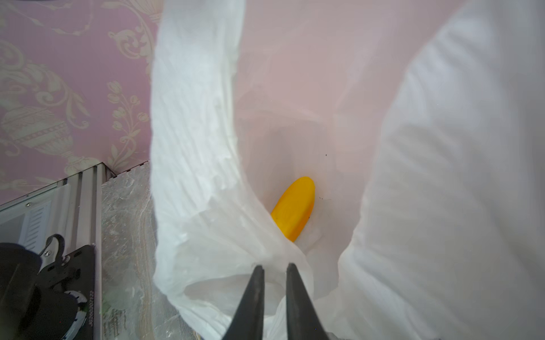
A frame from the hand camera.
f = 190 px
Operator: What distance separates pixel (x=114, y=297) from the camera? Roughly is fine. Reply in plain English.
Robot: The camera is 0.27 meters from pixel (x=114, y=297).
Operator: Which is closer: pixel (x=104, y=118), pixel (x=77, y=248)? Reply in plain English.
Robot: That's pixel (x=77, y=248).
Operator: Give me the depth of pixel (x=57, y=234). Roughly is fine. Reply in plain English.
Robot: Depth: 0.33 meters.
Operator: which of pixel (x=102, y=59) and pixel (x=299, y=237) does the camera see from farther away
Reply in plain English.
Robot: The farther one is pixel (x=102, y=59).
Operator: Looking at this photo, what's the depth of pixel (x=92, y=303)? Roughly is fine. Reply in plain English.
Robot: It's about 0.26 meters away.
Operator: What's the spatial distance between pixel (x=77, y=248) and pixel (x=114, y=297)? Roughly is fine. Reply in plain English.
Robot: I get 0.13 meters.
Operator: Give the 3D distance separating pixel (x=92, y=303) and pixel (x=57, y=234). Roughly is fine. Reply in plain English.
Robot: 0.16 meters or so.
